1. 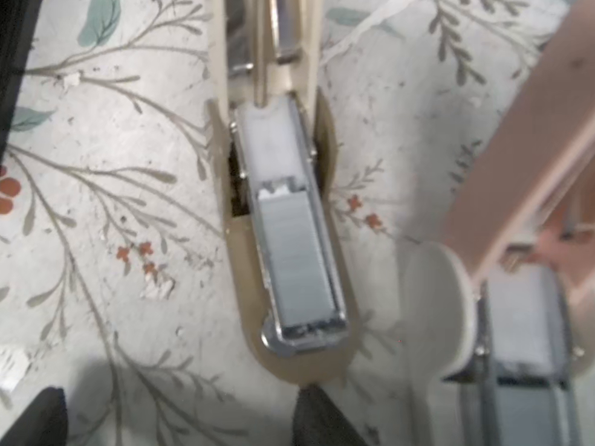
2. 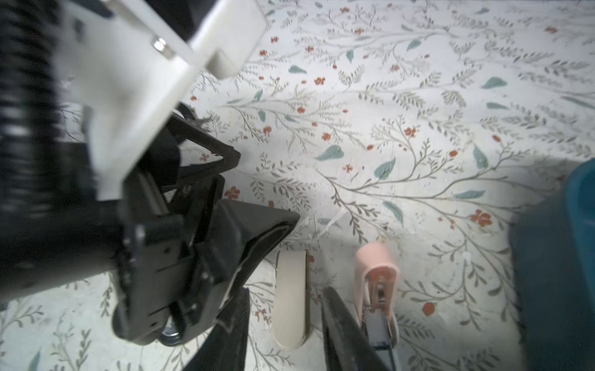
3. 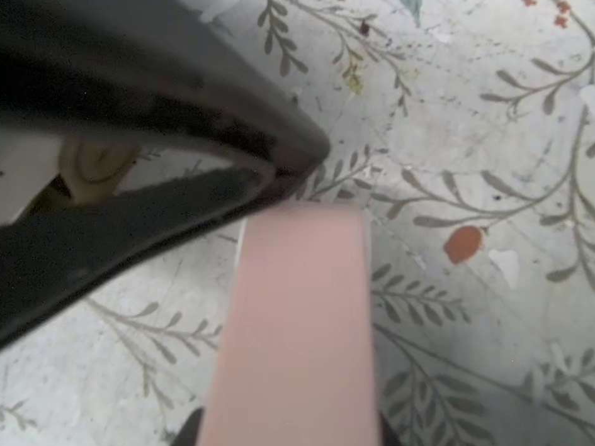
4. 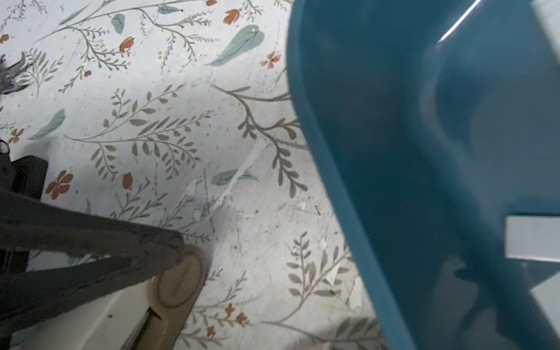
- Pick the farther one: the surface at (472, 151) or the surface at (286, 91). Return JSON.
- {"result": "surface at (286, 91)"}
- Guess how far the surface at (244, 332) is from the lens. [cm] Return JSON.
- {"result_cm": 15.0}
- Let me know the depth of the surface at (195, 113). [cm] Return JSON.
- {"result_cm": 21.7}
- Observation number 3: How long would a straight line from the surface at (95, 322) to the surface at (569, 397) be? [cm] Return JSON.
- {"result_cm": 11.4}
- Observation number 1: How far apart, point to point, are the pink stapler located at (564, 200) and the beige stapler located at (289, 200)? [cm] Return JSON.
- {"result_cm": 4.9}
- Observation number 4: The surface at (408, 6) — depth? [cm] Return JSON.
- {"result_cm": 13.8}
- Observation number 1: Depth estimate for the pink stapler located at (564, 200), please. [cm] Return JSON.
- {"result_cm": 9.1}
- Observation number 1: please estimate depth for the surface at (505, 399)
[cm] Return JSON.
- {"result_cm": 9.9}
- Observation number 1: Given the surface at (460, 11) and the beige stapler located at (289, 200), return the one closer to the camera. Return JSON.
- {"result": "beige stapler located at (289, 200)"}
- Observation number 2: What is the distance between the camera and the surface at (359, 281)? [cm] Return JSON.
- {"result_cm": 12.7}
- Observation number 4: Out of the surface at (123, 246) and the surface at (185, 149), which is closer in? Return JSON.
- {"result": "surface at (123, 246)"}
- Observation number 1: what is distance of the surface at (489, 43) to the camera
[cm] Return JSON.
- {"result_cm": 14.0}
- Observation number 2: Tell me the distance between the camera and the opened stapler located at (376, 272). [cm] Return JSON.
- {"result_cm": 12.1}
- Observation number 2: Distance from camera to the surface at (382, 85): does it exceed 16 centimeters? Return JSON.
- {"result": true}
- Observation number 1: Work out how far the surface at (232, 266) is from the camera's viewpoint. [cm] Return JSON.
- {"result_cm": 10.3}
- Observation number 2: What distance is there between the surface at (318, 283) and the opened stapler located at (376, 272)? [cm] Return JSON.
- {"result_cm": 7.5}
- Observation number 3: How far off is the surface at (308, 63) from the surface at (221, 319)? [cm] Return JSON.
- {"result_cm": 7.2}
